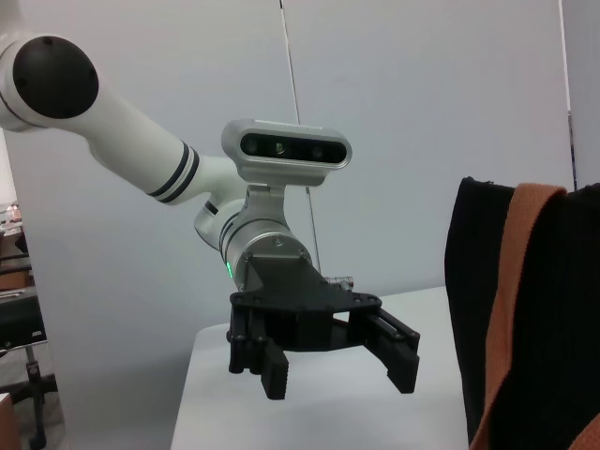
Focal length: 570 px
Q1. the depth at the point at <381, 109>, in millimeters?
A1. 849 millimeters.

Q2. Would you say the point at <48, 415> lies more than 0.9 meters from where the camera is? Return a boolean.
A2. True

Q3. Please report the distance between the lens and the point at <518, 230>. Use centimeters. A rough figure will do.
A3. 26 centimeters.

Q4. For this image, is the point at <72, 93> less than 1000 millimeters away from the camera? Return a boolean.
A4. True

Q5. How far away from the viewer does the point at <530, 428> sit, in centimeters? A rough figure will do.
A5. 28 centimeters.

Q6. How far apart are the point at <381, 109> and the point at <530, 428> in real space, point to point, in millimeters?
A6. 633 millimeters.

